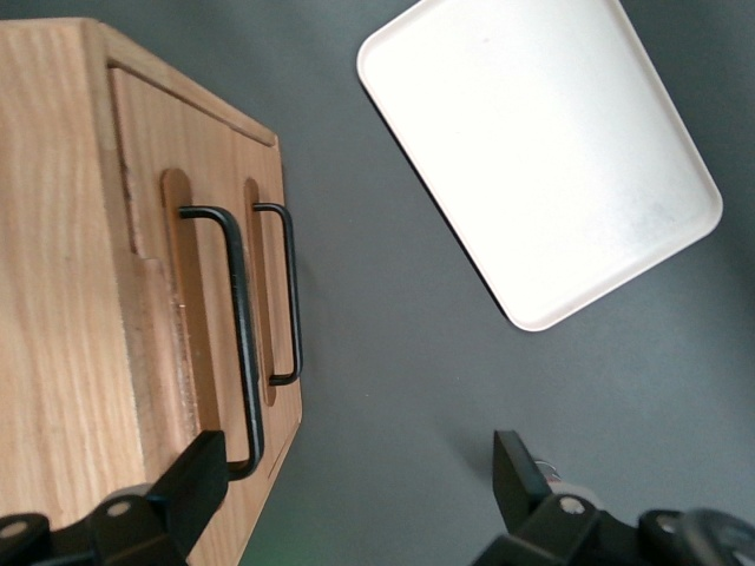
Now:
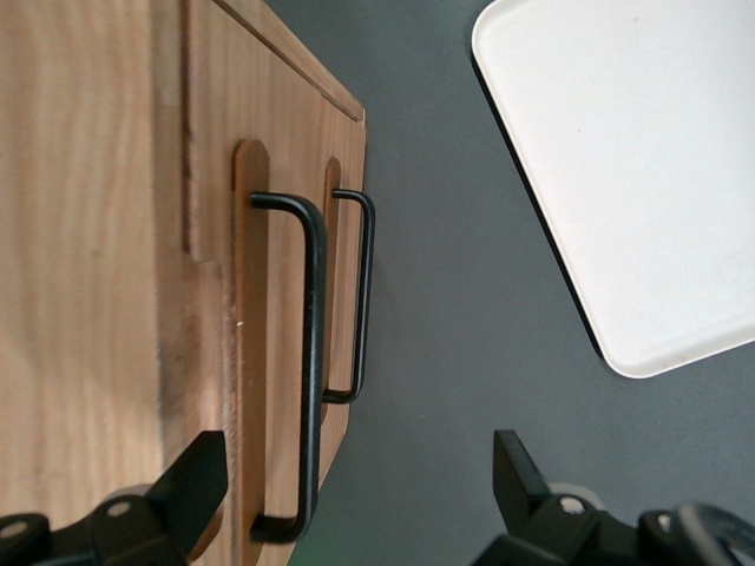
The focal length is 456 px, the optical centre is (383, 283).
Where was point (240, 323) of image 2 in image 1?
[182, 306]
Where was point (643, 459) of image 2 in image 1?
[556, 399]
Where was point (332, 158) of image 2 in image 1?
[248, 178]
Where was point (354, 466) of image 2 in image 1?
[314, 451]
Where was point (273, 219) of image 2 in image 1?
[200, 229]
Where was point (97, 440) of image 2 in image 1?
[83, 397]
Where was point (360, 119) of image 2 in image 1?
[273, 144]
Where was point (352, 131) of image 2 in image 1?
[266, 155]
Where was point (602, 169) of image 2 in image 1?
[480, 161]
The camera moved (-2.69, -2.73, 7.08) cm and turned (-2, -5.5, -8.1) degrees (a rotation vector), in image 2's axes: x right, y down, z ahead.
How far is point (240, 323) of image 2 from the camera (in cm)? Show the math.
Same point in image 1: (182, 306)
Lens distortion: small
Without the rotation = (182, 306) rotated by (2, 5.5, 8.1) degrees = (232, 265)
Shift in y = 265 - 323 = -58 px
Pixels from centre = 265 - 283 = -18 px
Depth = (focal length * move down - pixels from centre * move ahead) / shift = (456 * (-2.73) - (-18) * 7.08) / (-58) = (-1244.88 - (-127.44)) / (-58) = -1117.44 / (-58) = 19.3 cm
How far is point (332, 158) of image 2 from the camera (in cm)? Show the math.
Same point in image 1: (248, 178)
Lens distortion: small
Without the rotation = (248, 178) rotated by (2, 5.5, 8.1) degrees = (310, 149)
Shift in x = 310 - 332 = -22 px
Pixels from centre = 310 - 383 = -73 px
Depth = (focal length * move right - pixels from centre * move ahead) / shift = (456 * (-2.69) - (-73) * 7.08) / (-22) = (-1226.64 - (-516.84)) / (-22) = -709.8 / (-22) = 32.3 cm
